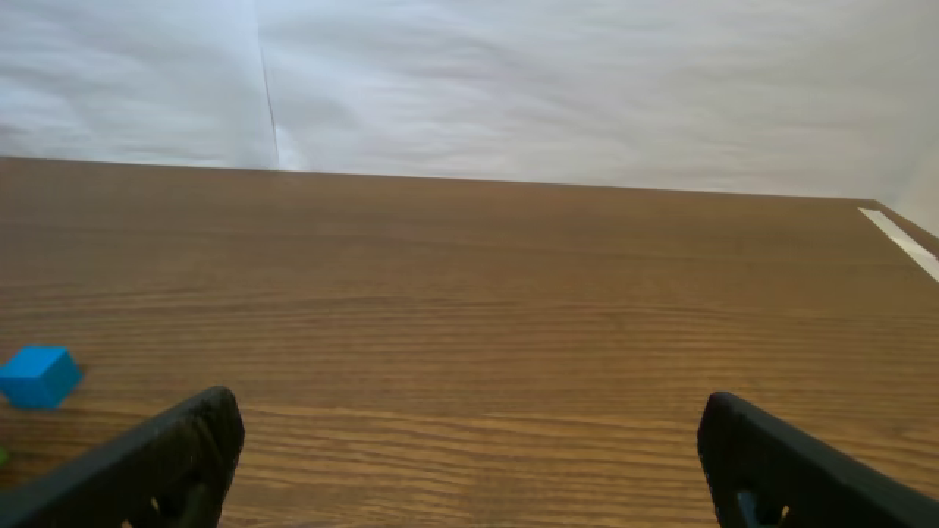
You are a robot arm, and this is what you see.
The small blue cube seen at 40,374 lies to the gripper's left.
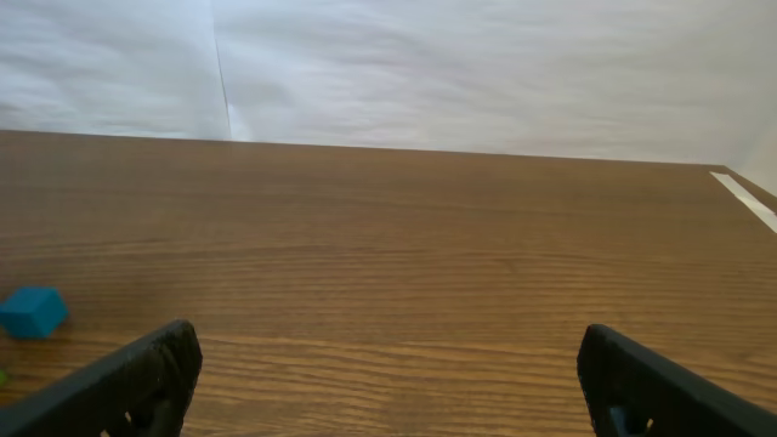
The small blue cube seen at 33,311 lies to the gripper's left.
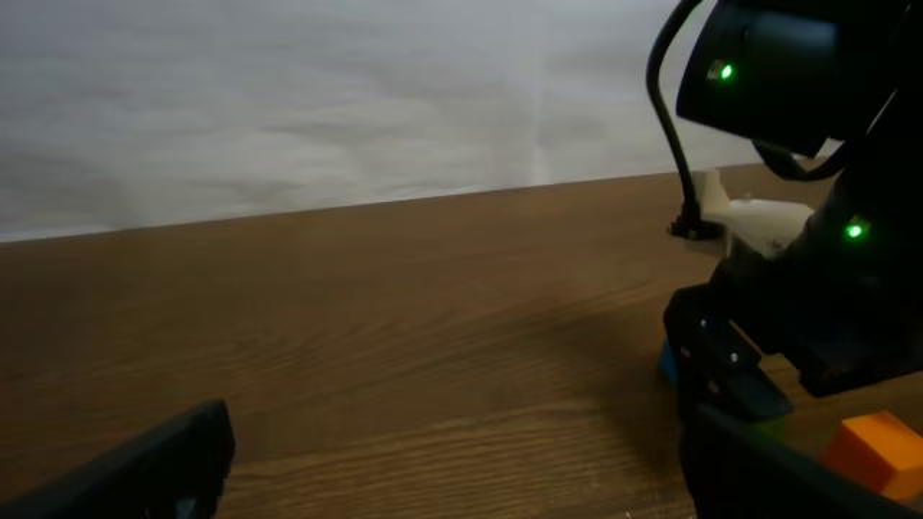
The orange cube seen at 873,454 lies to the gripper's right.
